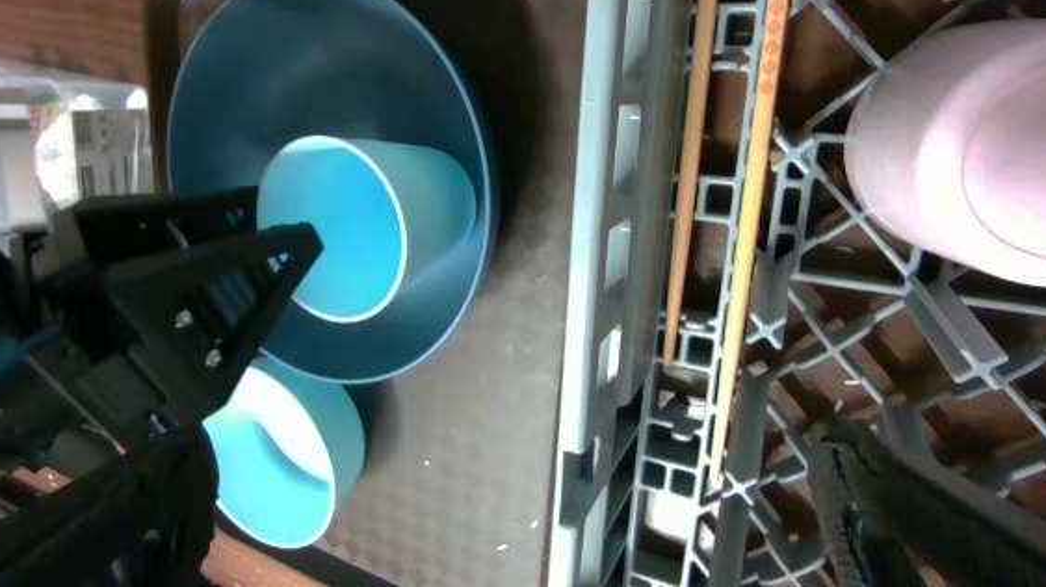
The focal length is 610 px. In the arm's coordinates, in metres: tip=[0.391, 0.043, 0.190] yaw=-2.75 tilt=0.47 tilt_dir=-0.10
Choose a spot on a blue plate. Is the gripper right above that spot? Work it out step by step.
Blue plate: at (313, 60)
Spot straight below the gripper: (676, 253)
Error right in the image ≈ -0.199 m
Error up in the image ≈ 0.086 m
Image right, in the arm's axes = (cos(yaw), sin(yaw)) = (cos(-2.75), sin(-2.75)) = (-0.924, -0.382)
Image up, in the arm's axes = (-sin(yaw), cos(yaw)) = (0.382, -0.924)
Move = error right × image right + error up × image up = -0.199 × (-0.924, -0.382) + 0.086 × (0.382, -0.924) = (0.217, -0.003) m
New position = tip + move = (0.391, 0.043) + (0.217, -0.003) = (0.608, 0.040) m
Distance to move = √(0.217² + (-0.003)²) = 0.217 m
Lined up (within 0.02 m)? 0.217 ≥ 0.02, so no
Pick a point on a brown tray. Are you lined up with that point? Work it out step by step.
Brown tray: at (441, 522)
Spot straight below the gripper: (676, 253)
Error right in the image ≈ -0.133 m
Error up in the image ≈ -0.189 m
Image right, in the arm's axes = (cos(yaw), sin(yaw)) = (cos(-2.75), sin(-2.75)) = (-0.924, -0.382)
Image up, in the arm's axes = (-sin(yaw), cos(yaw)) = (0.382, -0.924)
Move = error right × image right + error up × image up = -0.133 × (-0.924, -0.382) + (-0.189) × (0.382, -0.924) = (0.051, 0.225) m
New position = tip + move = (0.391, 0.043) + (0.051, 0.225) = (0.442, 0.268) m
Distance to move = √(0.051² + 0.225²) = 0.231 m
Lined up (within 0.02 m)? 0.231 ≥ 0.02, so no
